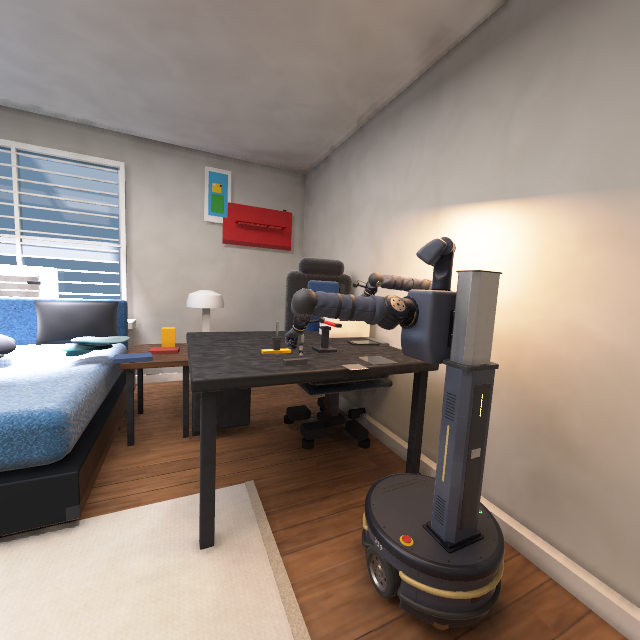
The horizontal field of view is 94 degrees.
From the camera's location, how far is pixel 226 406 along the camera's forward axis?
86.22 inches

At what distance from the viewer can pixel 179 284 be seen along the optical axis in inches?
133.71

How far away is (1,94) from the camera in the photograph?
8.125 feet

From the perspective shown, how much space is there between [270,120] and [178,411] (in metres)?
2.722

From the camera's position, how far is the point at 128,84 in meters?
2.266

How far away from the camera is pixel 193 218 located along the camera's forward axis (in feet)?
11.085

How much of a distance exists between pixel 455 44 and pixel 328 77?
811 millimetres

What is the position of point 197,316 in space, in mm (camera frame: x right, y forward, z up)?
(-1446, 3516, 41)

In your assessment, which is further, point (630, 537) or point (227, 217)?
point (227, 217)

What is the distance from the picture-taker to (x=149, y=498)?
1.578m

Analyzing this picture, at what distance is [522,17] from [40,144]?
3820mm

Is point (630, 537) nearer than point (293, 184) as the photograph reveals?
Yes

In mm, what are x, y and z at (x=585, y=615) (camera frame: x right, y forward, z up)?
(982, 1102, -1093)

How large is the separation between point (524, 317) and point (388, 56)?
1.787 metres

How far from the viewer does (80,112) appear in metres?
2.686

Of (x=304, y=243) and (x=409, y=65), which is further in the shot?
(x=304, y=243)

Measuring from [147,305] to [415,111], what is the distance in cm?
311.9

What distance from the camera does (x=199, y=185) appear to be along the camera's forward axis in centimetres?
336.6

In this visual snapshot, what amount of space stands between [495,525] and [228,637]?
1.032 m

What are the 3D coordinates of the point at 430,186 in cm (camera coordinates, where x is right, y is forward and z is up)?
(71.8, 193.4, 86.7)

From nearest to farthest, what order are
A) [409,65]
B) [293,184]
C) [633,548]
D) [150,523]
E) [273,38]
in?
[633,548]
[150,523]
[273,38]
[409,65]
[293,184]

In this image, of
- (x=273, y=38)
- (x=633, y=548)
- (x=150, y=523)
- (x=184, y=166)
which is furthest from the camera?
(x=184, y=166)

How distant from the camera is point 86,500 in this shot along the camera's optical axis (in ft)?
4.756
